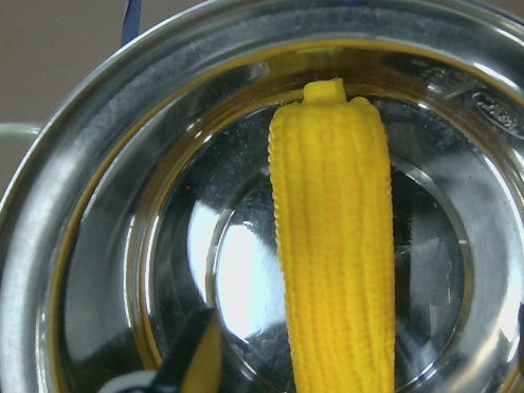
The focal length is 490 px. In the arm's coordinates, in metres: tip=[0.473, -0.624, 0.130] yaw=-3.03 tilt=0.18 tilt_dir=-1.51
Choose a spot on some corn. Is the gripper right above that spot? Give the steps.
Corn: at (328, 148)
Spot straight below the gripper: (359, 292)
Offset right in the picture: about -0.011 m
Offset up in the picture: about 0.057 m
Picture right, in the arm's axes = (cos(yaw), sin(yaw)) = (cos(-3.03), sin(-3.03)) = (-0.994, -0.111)
Picture up, in the arm's axes = (-sin(yaw), cos(yaw)) = (0.111, -0.994)
Move = offset right * picture right + offset up * picture up = -0.011 * (-0.994, -0.111) + 0.057 * (0.111, -0.994) = (0.017, -0.055) m
Goal = tip + move = (0.473, -0.624) + (0.017, -0.055) = (0.490, -0.679) m
Distance to move = sqrt(0.017^2 + (-0.055)^2) = 0.058 m
Lined up (within 0.02 m)? 0.058 >= 0.02, so no
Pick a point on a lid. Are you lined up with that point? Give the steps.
Lid: at (132, 222)
Spot straight below the gripper: (359, 292)
Offset right in the picture: about -0.095 m
Offset up in the picture: about 0.028 m
Picture right, in the arm's axes = (cos(yaw), sin(yaw)) = (cos(-3.03), sin(-3.03)) = (-0.994, -0.111)
Picture up, in the arm's axes = (-sin(yaw), cos(yaw)) = (0.111, -0.994)
Move = offset right * picture right + offset up * picture up = -0.095 * (-0.994, -0.111) + 0.028 * (0.111, -0.994) = (0.098, -0.017) m
Goal = tip + move = (0.473, -0.624) + (0.098, -0.017) = (0.571, -0.641) m
Distance to move = sqrt(0.098^2 + (-0.017)^2) = 0.099 m
Lined up (within 0.02 m)? 0.099 >= 0.02, so no
